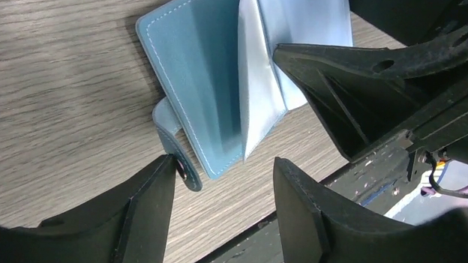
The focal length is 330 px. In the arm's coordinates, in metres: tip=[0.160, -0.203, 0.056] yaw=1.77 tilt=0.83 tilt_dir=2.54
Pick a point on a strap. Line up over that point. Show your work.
Strap: at (166, 118)
Where the gripper would land: (176, 136)
Gap right in the image ≈ -0.006 m
Gap up in the image ≈ 0.011 m
Image right, in the arm's axes = (cos(yaw), sin(yaw)) = (cos(1.77), sin(1.77)) = (-0.198, 0.980)
Image up, in the arm's axes = (-sin(yaw), cos(yaw)) = (-0.980, -0.198)
Move = gap right × image right + gap up × image up = -0.006 × (-0.198, 0.980) + 0.011 × (-0.980, -0.198) = (-0.010, -0.008) m
Target = tip + move = (0.160, -0.203) + (-0.010, -0.008) = (0.150, -0.211) m
Length of the move = √((-0.010)² + (-0.008)²) = 0.013 m
Already lined up (within 0.02 m)? 0.013 < 0.02, so yes
